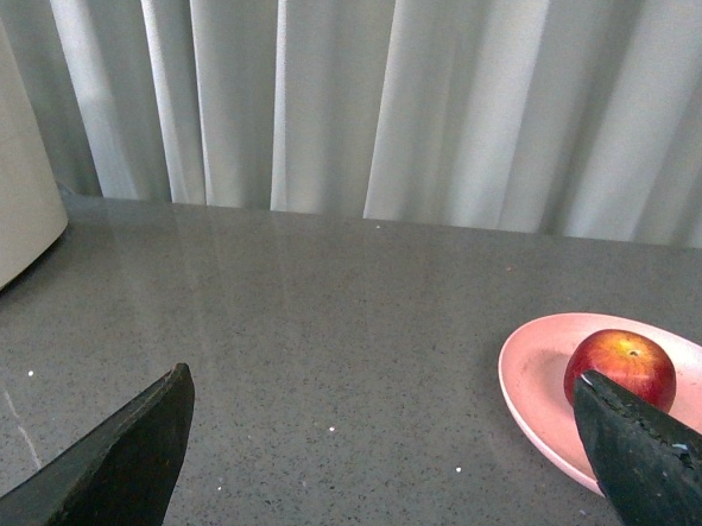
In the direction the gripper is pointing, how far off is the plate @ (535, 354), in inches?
11.5 in.
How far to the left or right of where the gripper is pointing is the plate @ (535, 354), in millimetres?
189 mm to the right.
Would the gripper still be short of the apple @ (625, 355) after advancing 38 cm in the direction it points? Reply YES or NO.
NO.
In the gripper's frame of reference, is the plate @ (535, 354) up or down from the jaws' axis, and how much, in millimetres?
224 mm down.
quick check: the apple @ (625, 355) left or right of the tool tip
Right.
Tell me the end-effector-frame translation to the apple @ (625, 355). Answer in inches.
8.6 in to the right, 6.4 in down and 8.4 in forward.
